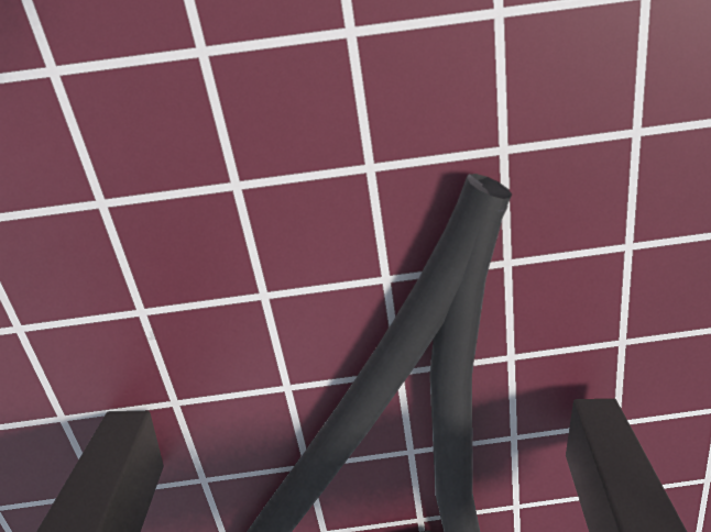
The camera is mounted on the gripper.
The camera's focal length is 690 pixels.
Along the approach direction, how far must the gripper still advance to reach point <699, 518>? Point <699, 518> is 0.6 cm ahead.
sideways move needed to align with point <699, 518>? Roughly 6.2 cm right for point <699, 518>.
Please tell me how far I should go up or down in the end effector's frame to center on point <699, 518>. Shift 2.9 cm down to line up.
